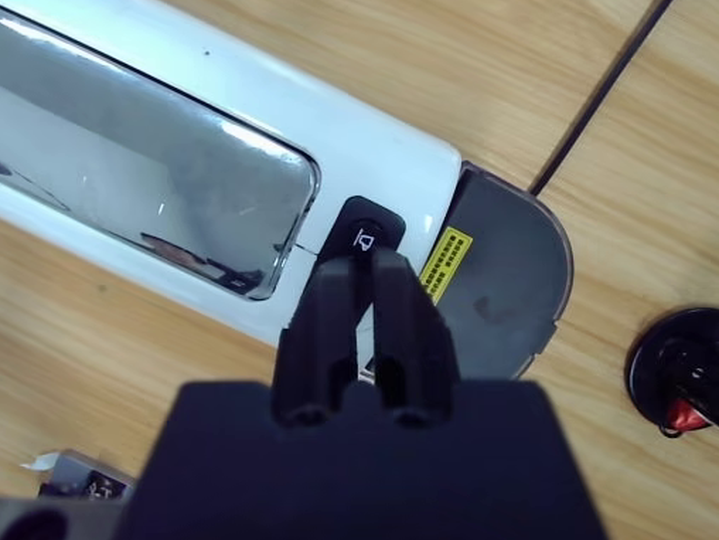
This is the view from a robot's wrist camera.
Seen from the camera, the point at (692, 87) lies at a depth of 0.317 m.
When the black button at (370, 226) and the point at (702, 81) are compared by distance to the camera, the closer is the black button at (370, 226).
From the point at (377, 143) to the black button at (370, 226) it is 0.027 m.
